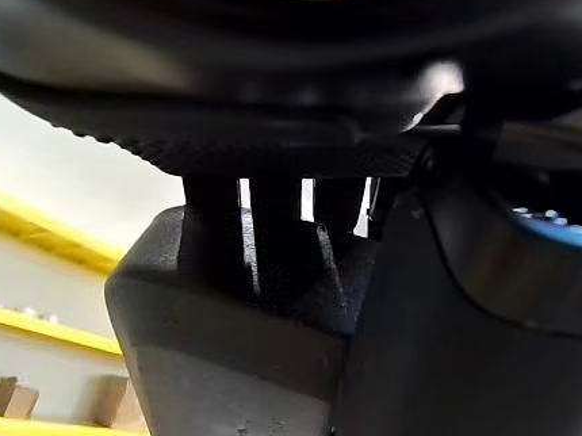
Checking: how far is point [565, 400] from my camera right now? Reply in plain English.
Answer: Estimated at 9.4cm.
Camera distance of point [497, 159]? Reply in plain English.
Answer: Its depth is about 7.0cm.
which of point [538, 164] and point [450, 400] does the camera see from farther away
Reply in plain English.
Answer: I'd go with point [450, 400].
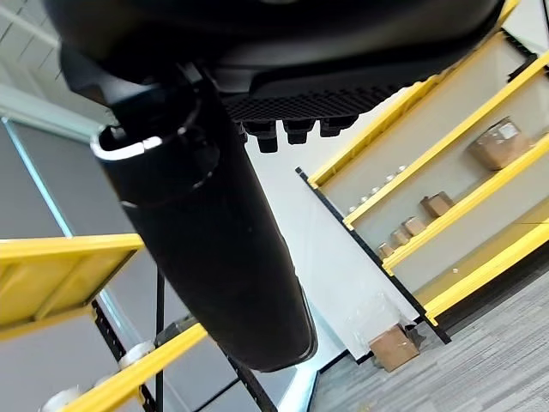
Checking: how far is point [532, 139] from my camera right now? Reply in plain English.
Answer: Estimated at 176.0cm.
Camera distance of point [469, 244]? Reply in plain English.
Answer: Its depth is about 185.5cm.
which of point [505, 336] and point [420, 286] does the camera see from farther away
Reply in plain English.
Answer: I'd go with point [420, 286].
